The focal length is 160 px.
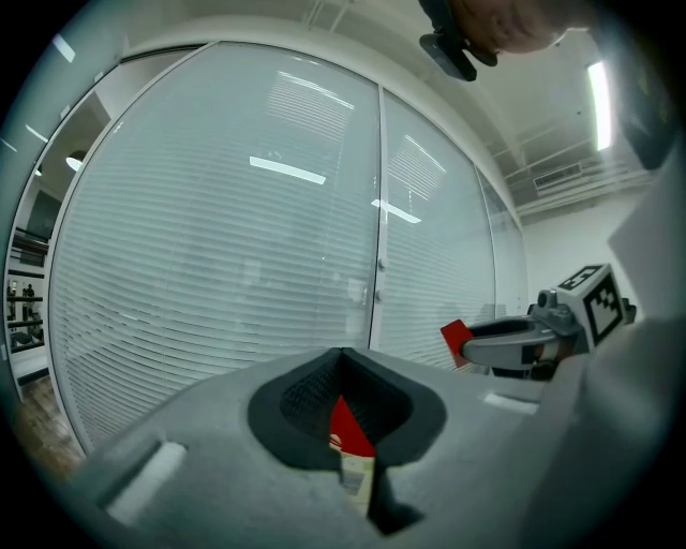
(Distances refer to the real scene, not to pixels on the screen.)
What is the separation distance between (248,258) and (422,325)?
0.597 meters

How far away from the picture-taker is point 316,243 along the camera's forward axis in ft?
1.350

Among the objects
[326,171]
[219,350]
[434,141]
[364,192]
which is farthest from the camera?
[434,141]

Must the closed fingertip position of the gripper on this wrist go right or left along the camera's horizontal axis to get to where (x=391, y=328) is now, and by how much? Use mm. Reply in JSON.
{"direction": "right", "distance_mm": 139}

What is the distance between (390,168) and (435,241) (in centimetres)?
35.4

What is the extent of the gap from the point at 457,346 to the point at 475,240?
100.5cm

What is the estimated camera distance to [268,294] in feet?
1.144

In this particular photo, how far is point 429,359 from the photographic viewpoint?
55.4cm

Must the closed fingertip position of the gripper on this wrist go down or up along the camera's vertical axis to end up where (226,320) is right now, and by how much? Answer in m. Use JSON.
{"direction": "down", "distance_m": 0.051}

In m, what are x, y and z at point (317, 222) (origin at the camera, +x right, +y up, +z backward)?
(-0.073, 0.135, -0.419)

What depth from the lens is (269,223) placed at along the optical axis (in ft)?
1.196

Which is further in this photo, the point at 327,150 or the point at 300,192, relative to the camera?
the point at 327,150

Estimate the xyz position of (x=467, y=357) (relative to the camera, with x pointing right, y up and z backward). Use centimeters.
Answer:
(13.4, -9.3, -13.9)

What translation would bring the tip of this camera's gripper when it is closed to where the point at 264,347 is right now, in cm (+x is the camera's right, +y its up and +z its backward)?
(-19.4, -12.0, -21.9)

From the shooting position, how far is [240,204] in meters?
0.336

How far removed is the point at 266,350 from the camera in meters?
0.330

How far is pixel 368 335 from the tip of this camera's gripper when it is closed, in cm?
36.5

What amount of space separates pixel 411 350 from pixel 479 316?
2.052 ft

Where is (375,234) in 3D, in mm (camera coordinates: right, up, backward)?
(96, 121, -496)

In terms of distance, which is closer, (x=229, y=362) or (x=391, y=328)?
(x=229, y=362)

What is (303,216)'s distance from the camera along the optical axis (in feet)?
1.326

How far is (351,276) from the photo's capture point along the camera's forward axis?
44.4cm

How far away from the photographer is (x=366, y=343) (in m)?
0.439

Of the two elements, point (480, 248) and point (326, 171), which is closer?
point (326, 171)

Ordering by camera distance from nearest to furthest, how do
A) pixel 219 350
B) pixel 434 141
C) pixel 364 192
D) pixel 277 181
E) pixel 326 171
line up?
pixel 219 350 → pixel 277 181 → pixel 326 171 → pixel 364 192 → pixel 434 141

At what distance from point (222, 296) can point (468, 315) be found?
3.368 feet

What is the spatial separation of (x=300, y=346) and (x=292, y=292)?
13.6 cm
